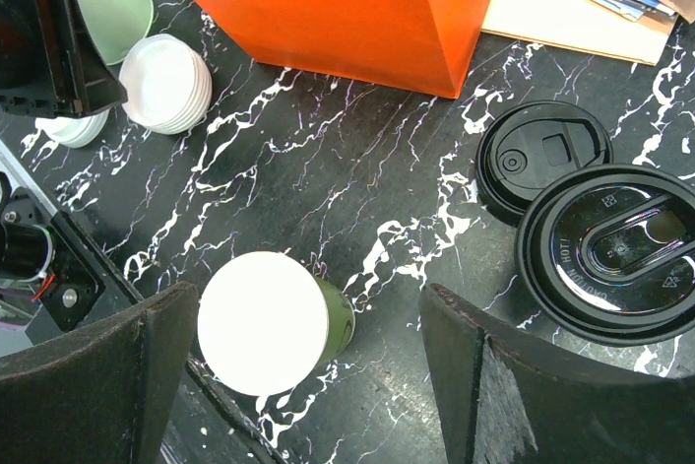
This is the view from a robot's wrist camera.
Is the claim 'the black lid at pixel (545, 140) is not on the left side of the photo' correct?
yes
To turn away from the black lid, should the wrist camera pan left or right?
left
